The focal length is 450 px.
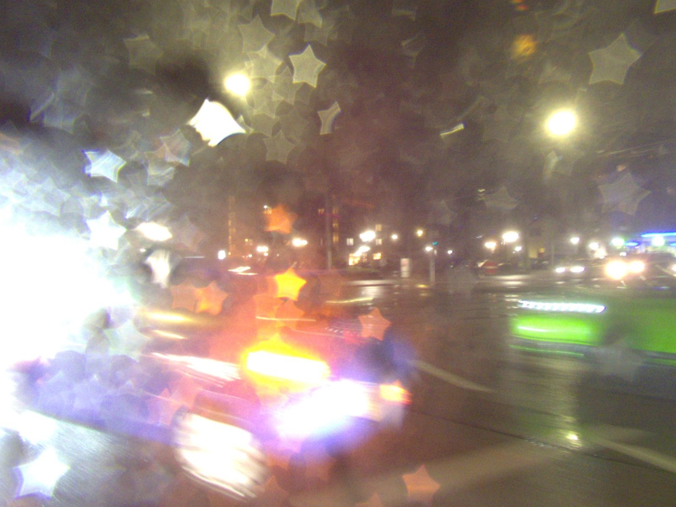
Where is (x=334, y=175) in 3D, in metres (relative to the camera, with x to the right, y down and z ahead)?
(-0.51, -11.62, 69.01)

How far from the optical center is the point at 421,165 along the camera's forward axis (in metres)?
69.4

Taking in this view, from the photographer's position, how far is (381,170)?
76089 mm

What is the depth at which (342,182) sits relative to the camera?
7178 centimetres

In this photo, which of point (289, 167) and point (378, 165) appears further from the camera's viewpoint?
point (378, 165)

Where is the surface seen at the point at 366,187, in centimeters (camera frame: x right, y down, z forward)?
(428, -955, 6694)

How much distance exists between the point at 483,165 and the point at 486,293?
4224cm

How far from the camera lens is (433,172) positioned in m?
71.0

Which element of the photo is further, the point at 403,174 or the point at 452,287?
the point at 403,174

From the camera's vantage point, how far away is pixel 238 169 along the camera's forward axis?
105ft

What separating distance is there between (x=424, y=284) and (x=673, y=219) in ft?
200

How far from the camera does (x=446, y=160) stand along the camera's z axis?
63.6 meters

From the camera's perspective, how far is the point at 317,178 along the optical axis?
6608 centimetres

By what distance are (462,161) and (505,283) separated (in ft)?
158

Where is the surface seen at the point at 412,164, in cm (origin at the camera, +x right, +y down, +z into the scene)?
(1114, -1297, 6793)

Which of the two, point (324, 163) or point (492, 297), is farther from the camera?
point (324, 163)

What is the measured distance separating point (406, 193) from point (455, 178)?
1134 centimetres

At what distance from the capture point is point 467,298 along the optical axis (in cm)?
2112

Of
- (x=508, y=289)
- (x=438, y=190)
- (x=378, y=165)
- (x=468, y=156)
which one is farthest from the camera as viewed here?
(x=378, y=165)

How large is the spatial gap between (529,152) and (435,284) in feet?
71.8

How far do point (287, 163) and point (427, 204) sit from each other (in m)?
22.3

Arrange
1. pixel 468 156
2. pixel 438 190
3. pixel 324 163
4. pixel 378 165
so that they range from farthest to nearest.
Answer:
1. pixel 378 165
2. pixel 438 190
3. pixel 468 156
4. pixel 324 163

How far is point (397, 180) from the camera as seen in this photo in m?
67.4
